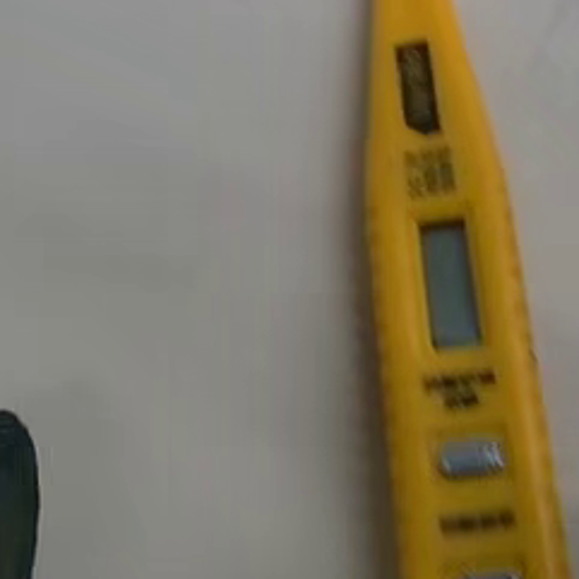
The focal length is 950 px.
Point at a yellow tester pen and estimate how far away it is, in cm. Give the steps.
Position in the image: (474, 486)
Edge pixels: (370, 266), (515, 244)
Size in the image = sqrt((515 - 370)**2 + (266 - 244)**2) = 147 px
True size ~ 1.9 cm
Distance from the camera = focal length * true size / size in the image = 950 * 1.9 / 147 = 12.3 cm
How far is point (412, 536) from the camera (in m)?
0.113
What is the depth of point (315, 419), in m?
0.129
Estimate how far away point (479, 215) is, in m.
0.121
